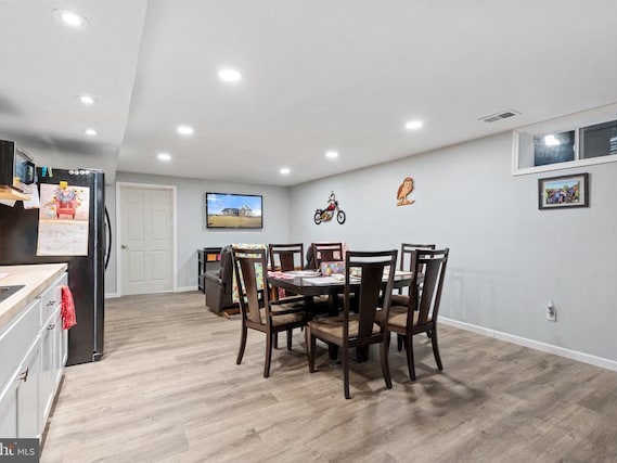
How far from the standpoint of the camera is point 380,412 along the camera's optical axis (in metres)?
2.19

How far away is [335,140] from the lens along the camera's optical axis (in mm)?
4048

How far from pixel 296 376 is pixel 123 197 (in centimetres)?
512

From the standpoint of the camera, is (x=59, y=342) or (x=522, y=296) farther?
(x=522, y=296)

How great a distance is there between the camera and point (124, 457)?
1773 mm

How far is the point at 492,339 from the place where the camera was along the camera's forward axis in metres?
3.69

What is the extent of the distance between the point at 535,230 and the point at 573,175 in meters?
0.61

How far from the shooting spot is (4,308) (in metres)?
1.19

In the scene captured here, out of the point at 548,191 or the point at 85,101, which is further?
the point at 548,191

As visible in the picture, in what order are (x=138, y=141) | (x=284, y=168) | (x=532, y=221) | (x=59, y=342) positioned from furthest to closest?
(x=284, y=168)
(x=138, y=141)
(x=532, y=221)
(x=59, y=342)

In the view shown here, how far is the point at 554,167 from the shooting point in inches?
128

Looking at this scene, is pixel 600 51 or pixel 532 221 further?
pixel 532 221

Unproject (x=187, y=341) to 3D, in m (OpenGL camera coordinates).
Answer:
(-1.31, -1.19, -3.62)

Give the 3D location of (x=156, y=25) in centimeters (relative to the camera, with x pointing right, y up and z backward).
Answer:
(-81, 110, -179)

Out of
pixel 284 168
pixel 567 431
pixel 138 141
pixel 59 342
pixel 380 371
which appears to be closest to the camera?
pixel 567 431

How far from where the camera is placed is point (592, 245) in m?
3.01

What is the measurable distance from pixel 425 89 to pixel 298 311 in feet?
7.03

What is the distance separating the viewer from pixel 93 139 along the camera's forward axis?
3333 mm

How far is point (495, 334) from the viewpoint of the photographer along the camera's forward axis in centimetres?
375

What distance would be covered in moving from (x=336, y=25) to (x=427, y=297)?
2.07 metres

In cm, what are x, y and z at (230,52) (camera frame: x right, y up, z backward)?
(-48, 110, -206)

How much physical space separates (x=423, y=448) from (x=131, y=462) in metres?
1.55

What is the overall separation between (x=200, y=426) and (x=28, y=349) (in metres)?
1.04
